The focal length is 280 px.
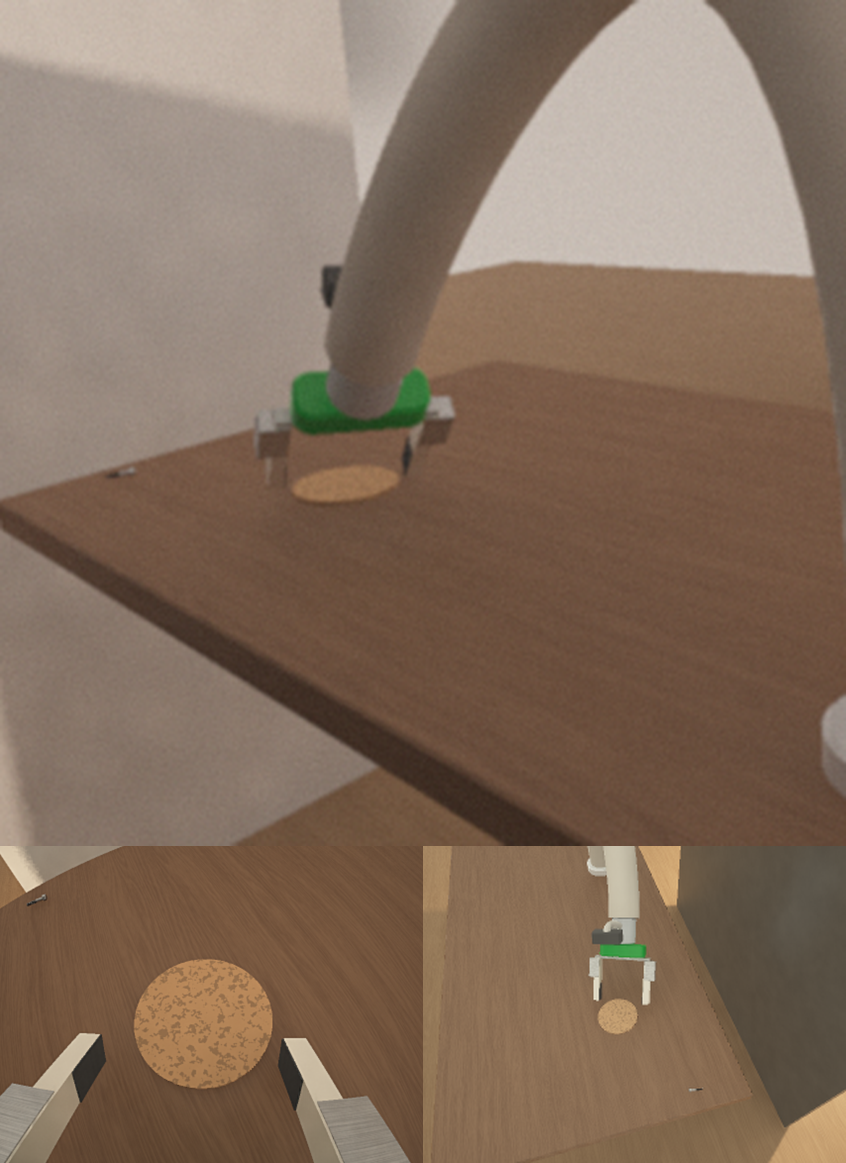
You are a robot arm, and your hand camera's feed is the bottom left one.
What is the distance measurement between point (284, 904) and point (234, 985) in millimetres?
92

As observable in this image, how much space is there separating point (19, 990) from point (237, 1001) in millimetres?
187

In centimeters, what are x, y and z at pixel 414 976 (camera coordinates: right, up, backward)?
(16.5, 2.1, -18.3)

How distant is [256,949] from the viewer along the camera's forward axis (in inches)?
7.94

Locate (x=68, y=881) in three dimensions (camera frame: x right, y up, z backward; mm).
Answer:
(-162, 139, -263)

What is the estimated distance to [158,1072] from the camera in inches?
6.41

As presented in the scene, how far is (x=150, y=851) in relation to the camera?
27.0cm

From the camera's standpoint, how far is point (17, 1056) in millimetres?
176

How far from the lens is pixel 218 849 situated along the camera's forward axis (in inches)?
10.32

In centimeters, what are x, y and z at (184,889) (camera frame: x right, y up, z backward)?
(-2.4, 10.4, -23.6)

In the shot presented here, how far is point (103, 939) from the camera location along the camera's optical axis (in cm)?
21.7

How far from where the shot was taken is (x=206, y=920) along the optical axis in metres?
0.217

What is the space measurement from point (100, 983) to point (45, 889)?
0.171m

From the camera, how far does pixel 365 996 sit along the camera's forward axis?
17.9 cm

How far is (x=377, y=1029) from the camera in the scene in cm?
16.8

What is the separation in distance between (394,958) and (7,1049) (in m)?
0.323
